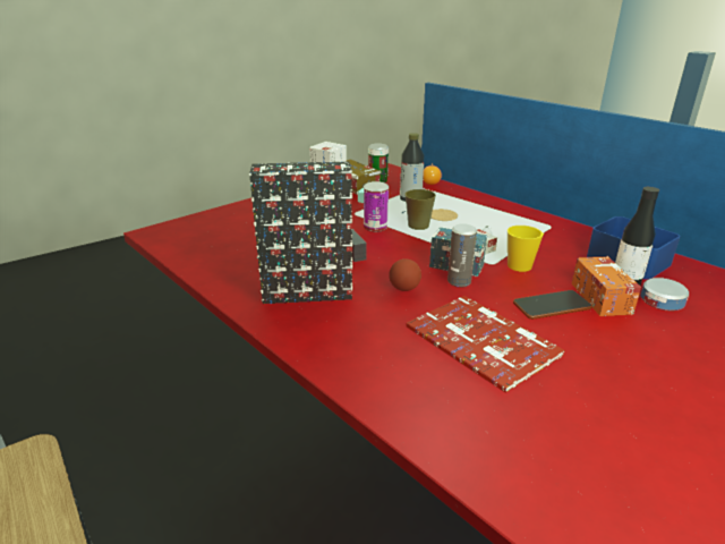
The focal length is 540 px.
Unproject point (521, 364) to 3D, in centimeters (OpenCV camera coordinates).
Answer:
(27.8, 16.1, 93.5)

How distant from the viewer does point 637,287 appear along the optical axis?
1.06 m

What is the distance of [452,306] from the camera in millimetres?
1101

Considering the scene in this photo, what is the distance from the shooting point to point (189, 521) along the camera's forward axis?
1.55 metres

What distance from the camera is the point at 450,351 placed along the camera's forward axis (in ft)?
3.17

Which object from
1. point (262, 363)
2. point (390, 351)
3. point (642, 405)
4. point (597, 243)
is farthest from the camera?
point (262, 363)

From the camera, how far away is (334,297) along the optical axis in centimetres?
113.5

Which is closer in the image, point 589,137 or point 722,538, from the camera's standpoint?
point 722,538

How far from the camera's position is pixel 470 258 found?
1156 mm

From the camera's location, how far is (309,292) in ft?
3.69

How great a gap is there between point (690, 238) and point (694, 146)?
0.844ft

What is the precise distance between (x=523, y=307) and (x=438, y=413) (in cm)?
36.5

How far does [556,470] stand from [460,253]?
0.51 m

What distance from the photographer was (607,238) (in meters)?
1.26

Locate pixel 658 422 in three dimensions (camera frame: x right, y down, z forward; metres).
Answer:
(0.457, 0.232, 0.827)

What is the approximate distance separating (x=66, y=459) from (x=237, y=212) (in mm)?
1010
